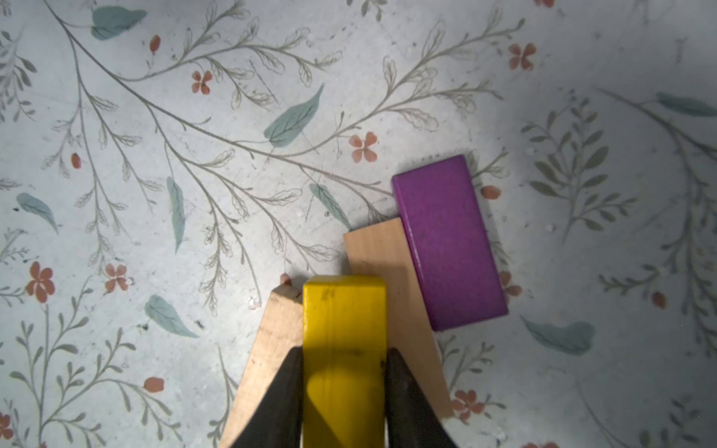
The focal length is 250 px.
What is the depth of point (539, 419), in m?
0.102
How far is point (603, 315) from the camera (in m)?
0.100
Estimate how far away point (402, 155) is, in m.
0.110
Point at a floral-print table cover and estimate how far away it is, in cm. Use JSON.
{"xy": [210, 134], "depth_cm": 12.1}
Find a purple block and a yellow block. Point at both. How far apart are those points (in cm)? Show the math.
Purple block: at (444, 227), depth ~ 9.5 cm
Yellow block: at (344, 302), depth ~ 8.4 cm
Difference in the image plane ~ 4.4 cm
Depth difference = 9.5 - 8.4 = 1.1 cm
Distance = sqrt(difference in the image plane**2 + depth difference**2) = sqrt(4.4**2 + 1.1**2) = 4.5 cm
